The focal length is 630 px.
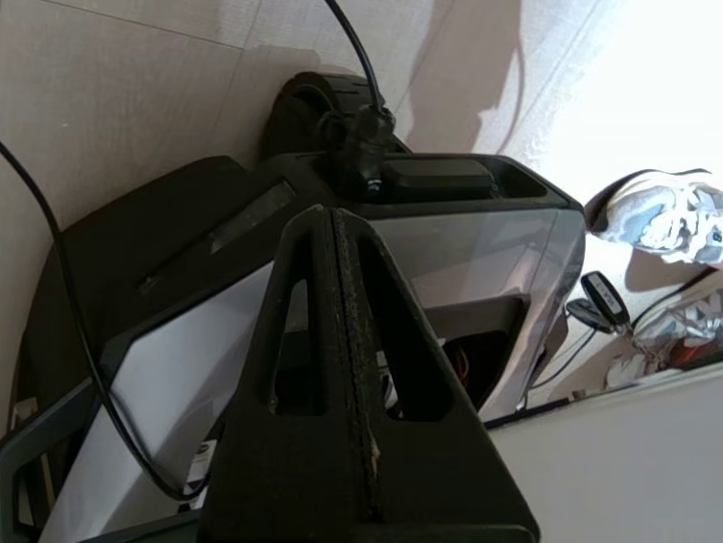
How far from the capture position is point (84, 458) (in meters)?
0.442

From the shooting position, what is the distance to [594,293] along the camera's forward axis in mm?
610

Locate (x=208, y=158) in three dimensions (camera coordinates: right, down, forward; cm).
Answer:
(-14.2, -10.4, 56.3)

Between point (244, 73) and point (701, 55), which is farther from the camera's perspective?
point (701, 55)

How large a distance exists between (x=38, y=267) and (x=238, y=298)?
318mm

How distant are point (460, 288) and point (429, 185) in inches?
3.58

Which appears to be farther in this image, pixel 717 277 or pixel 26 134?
pixel 717 277

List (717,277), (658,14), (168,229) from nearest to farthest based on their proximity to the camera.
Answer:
(168,229) < (658,14) < (717,277)

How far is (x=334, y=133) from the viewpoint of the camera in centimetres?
49.9

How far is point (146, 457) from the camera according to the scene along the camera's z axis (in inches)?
17.54

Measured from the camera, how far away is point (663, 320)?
1.402m

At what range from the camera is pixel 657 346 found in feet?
4.764

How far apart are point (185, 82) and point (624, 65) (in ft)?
1.883

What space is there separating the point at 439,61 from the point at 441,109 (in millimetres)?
62

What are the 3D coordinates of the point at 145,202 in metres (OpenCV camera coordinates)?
(-0.183, -0.058, 0.509)

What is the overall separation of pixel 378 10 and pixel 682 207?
0.622m

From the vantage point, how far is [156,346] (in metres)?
0.399

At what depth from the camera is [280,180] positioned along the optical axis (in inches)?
16.45

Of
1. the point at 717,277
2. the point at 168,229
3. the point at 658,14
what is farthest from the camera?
the point at 717,277

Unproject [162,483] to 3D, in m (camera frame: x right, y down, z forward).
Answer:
(-0.151, 0.161, 0.461)

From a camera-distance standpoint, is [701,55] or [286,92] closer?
[286,92]

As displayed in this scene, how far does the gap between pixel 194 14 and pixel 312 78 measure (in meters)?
0.116

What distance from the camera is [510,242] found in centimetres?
48.4
